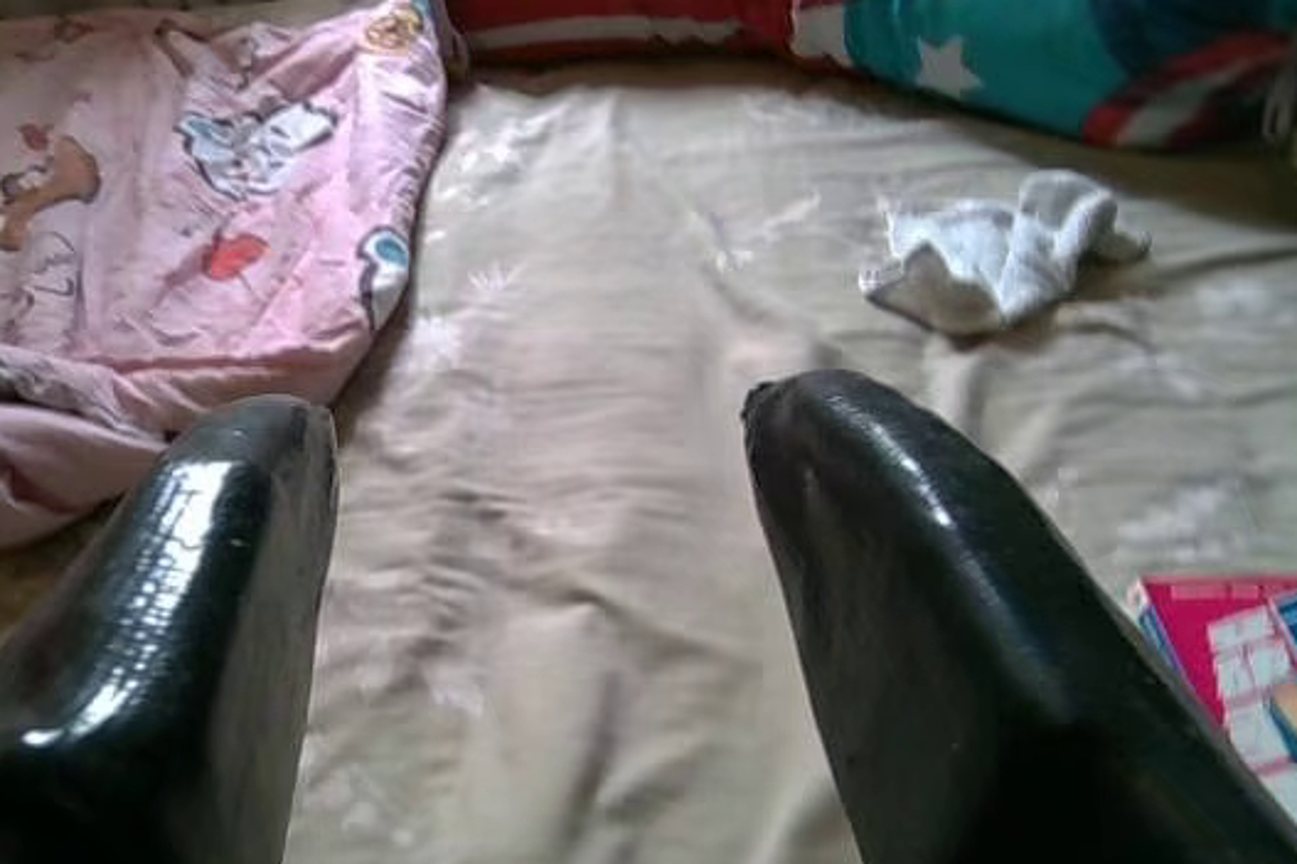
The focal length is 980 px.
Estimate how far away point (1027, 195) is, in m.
0.66
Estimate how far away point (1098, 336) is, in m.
0.59
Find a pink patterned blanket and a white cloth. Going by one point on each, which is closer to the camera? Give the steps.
Pink patterned blanket: at (43, 240), depth ≈ 79.7 cm
White cloth: at (978, 264), depth ≈ 62.0 cm
Comparison: 62.0 < 79.7
Closer to the camera: white cloth
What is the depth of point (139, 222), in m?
0.82
